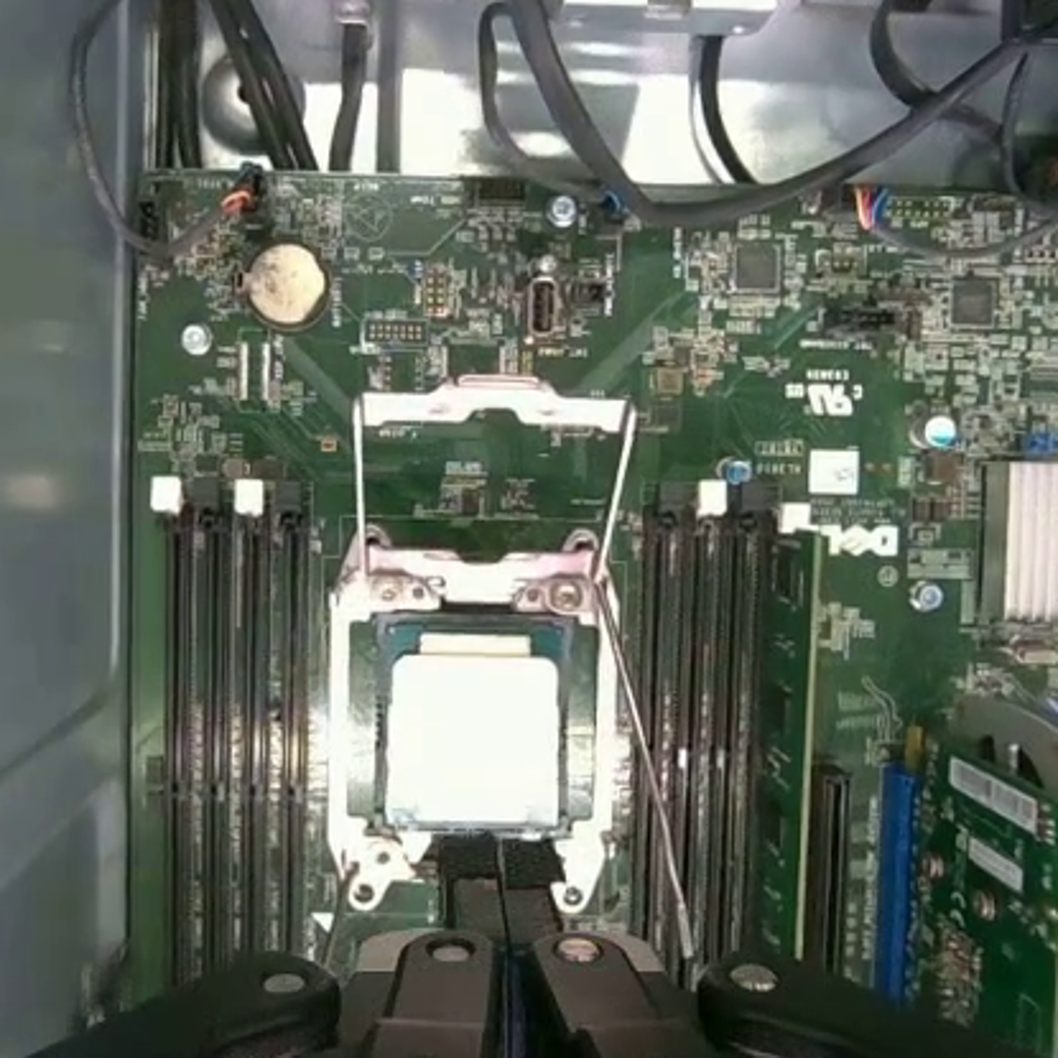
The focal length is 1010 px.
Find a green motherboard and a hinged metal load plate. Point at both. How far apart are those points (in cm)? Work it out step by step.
Green motherboard: at (470, 304), depth ≈ 26.8 cm
Hinged metal load plate: at (493, 406), depth ≈ 26.9 cm
Gap in the image plane ≈ 2.8 cm
Depth gap = 26.9 − 26.8 = 0.1 cm
Straight-line distance = √(gap in the image plane² + depth gap²) = √(2.8² + 0.1²) = 2.8 cm
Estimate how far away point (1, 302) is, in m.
0.187
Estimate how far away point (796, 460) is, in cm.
27.1
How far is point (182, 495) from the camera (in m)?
0.255
